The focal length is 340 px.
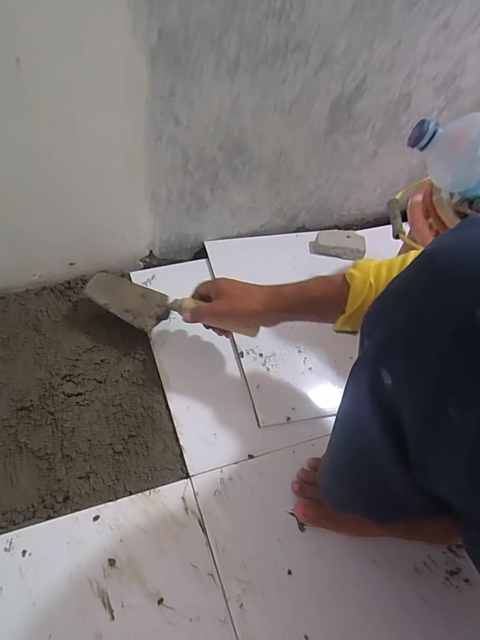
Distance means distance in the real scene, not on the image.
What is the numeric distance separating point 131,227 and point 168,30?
275 millimetres

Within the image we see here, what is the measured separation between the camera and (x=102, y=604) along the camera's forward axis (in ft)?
1.16

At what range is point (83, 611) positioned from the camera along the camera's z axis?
0.34 metres

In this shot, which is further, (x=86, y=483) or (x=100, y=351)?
(x=100, y=351)

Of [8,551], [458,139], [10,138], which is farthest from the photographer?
[458,139]

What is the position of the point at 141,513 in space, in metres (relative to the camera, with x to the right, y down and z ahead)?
(-0.136, 0.269, 0.420)

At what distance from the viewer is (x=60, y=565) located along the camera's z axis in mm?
364

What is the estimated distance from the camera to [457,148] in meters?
0.52

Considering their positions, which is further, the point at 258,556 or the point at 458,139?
the point at 458,139

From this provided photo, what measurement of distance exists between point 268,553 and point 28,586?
310 mm

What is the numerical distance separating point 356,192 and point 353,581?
0.72 m

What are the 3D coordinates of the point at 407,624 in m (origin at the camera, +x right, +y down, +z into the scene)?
(0.208, 0.392, 0.422)

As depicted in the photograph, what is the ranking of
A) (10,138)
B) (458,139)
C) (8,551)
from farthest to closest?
(458,139) → (10,138) → (8,551)

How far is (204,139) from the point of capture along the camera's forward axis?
0.57m

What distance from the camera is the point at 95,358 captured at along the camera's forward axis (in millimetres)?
544

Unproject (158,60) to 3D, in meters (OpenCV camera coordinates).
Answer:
(-0.109, -0.309, 0.461)

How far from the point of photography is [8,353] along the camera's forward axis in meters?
0.52

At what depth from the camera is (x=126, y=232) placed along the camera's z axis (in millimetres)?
633

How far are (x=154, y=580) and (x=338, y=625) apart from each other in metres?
0.24

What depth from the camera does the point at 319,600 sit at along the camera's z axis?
41.3 cm

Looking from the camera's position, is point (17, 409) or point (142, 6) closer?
point (142, 6)

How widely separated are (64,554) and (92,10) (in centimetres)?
62.5

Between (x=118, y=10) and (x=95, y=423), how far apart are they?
499 mm
